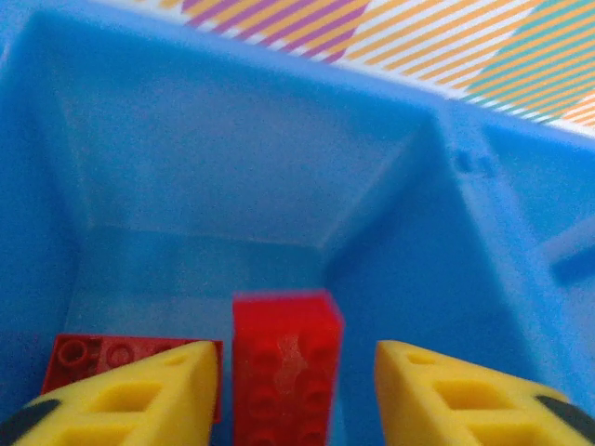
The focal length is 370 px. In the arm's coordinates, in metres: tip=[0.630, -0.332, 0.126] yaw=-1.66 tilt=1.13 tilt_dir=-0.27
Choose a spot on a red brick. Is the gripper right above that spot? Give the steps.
Red brick: at (287, 358)
Going straight down, the gripper lands at: (295, 362)
Offset right in the image: about -0.005 m
Offset up in the image: about -0.001 m
Image right, in the arm's axes = (cos(yaw), sin(yaw)) = (cos(-1.66), sin(-1.66)) = (-0.089, -0.996)
Image up, in the arm's axes = (-sin(yaw), cos(yaw)) = (0.996, -0.089)
Move = offset right * image right + offset up * image up = -0.005 * (-0.089, -0.996) + (-0.001) * (0.996, -0.089) = (-0.001, 0.005) m
Target = tip + move = (0.630, -0.332) + (-0.001, 0.005) = (0.629, -0.327) m
Length of the move = sqrt((-0.001)^2 + 0.005^2) = 0.005 m
Lined up (within 0.02 m)? 0.005 < 0.02, so yes
